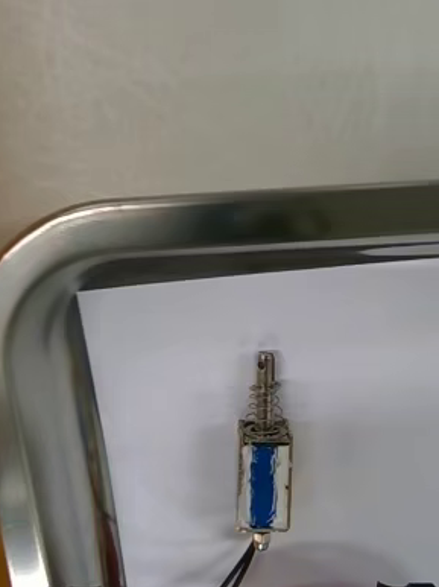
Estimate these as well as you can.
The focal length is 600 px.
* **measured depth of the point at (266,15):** 15.5 cm
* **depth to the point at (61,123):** 15.9 cm
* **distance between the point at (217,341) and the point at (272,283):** 2.3 cm
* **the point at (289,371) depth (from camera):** 17.4 cm
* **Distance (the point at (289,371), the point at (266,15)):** 9.6 cm
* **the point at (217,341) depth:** 17.1 cm
